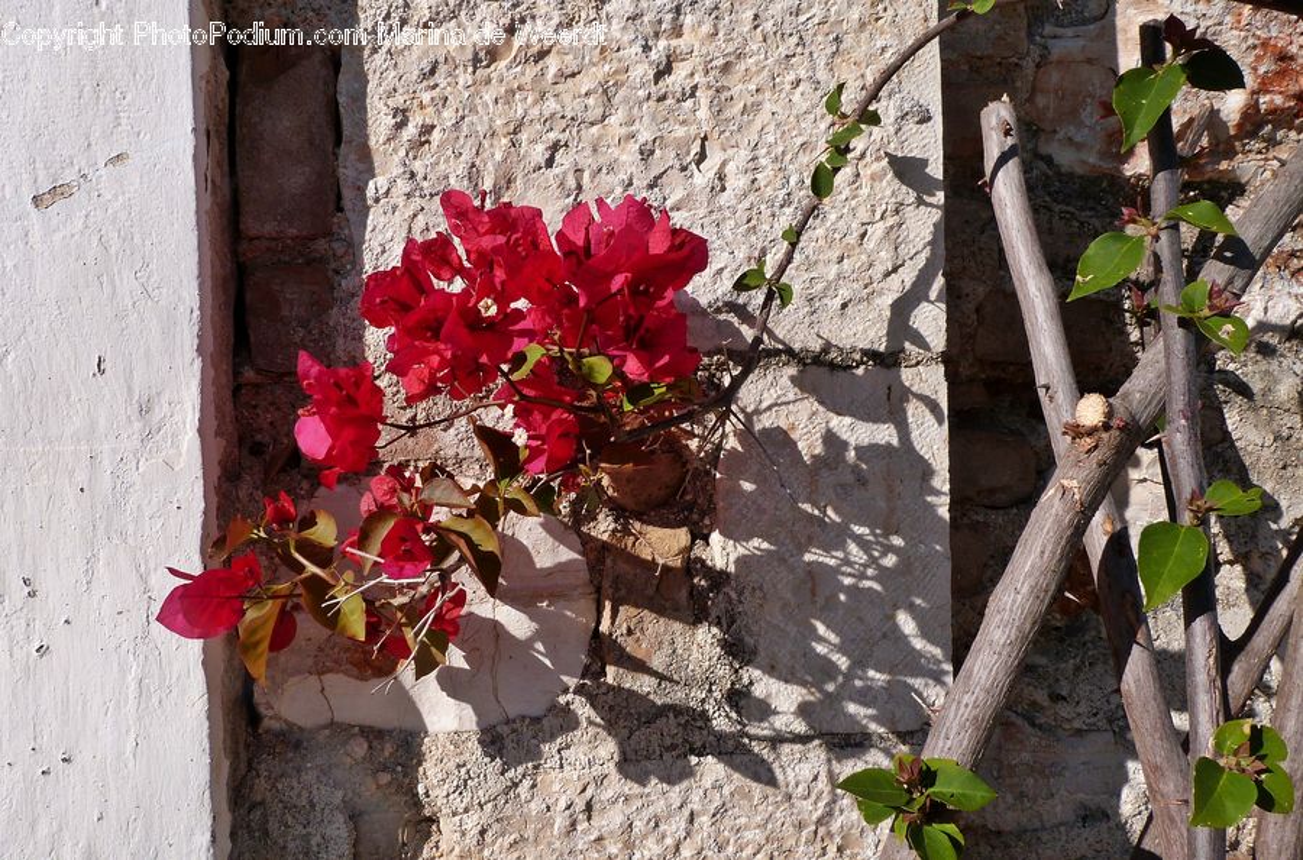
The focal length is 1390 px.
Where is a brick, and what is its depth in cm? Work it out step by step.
Position in the image: (285, 142)
Edges: (283, 47), (287, 238)
Size in pixels = √((287 − 283)² + (238 − 47)²) = 191 px
True size ≈ 9.1 cm
Depth = focal length × true size / size in pixels = 1390 × 9.1 / 191 = 66.2 cm
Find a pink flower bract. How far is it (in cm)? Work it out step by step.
Position in the image: (210, 598)
Edges: (164, 626), (261, 566)
Size in pixels = √((261 − 164)² + (626 − 566)²) = 114 px
True size ≈ 4.7 cm
Depth = focal length × true size / size in pixels = 1390 × 4.7 / 114 = 57.3 cm
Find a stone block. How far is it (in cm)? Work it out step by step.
Position in the image: (838, 549)
Edges: (838, 372), (838, 731)
Size in pixels = 731 − 372 = 359 px
True size ≈ 17.1 cm
Depth = focal length × true size / size in pixels = 1390 × 17.1 / 359 = 66.2 cm
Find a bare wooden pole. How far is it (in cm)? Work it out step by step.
Position in the image: (1109, 513)
Edges: (988, 107), (1185, 854)
Size in pixels = √((1185 − 988)² + (854 − 107)²) = 773 px
True size ≈ 36.1 cm
Depth = focal length × true size / size in pixels = 1390 × 36.1 / 773 = 64.9 cm
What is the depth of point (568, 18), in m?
0.669
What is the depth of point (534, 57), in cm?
66.8
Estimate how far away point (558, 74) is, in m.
0.669
